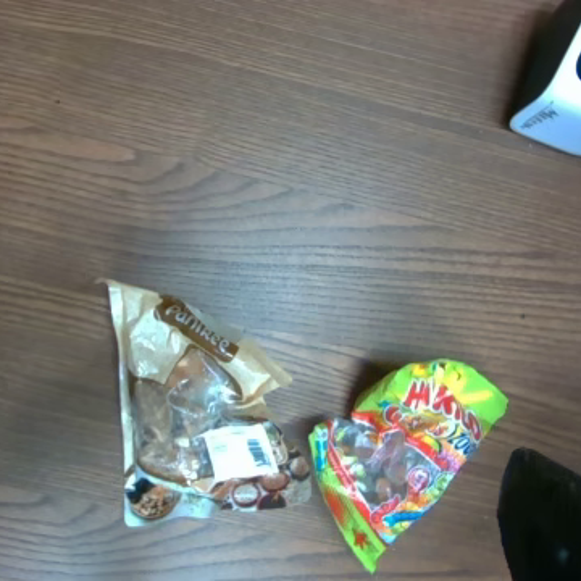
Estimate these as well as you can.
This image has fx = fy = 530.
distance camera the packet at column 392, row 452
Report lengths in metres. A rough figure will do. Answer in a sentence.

The z-distance from the camera to the packet at column 392, row 452 is 0.40 m.

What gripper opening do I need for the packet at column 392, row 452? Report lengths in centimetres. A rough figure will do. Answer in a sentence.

Side to side, the width of the packet at column 392, row 452 is about 9 cm.

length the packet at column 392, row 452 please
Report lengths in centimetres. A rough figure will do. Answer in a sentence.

From one end to the other, the packet at column 392, row 452 is roughly 16 cm.

